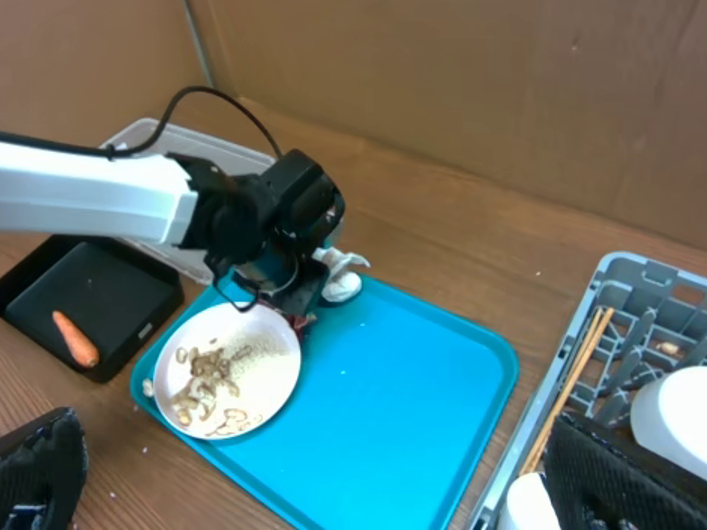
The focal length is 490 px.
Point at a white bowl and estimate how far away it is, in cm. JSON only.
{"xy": [216, 322], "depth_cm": 65.9}
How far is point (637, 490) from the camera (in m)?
0.069
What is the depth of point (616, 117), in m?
0.599
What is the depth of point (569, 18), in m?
0.555
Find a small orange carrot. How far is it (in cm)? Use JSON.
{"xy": [83, 350], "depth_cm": 63.7}
